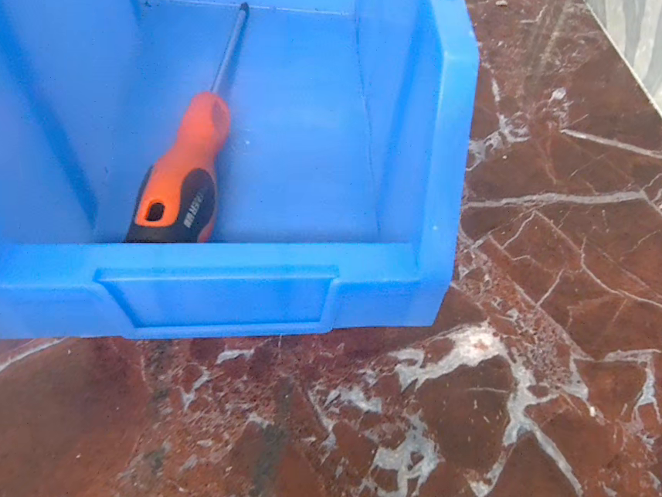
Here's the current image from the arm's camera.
[request] closer to camera: the spot at x=106, y=311 or the screwdriver?
[reply] spot at x=106, y=311
[request] what is distance of the spot at x=385, y=369 to the camera
[millimeters] Just the number.
[reply] 216
[request] How far is the spot at x=282, y=29 to the spot at x=513, y=398 in millimeters? Just the number.
[reply] 246
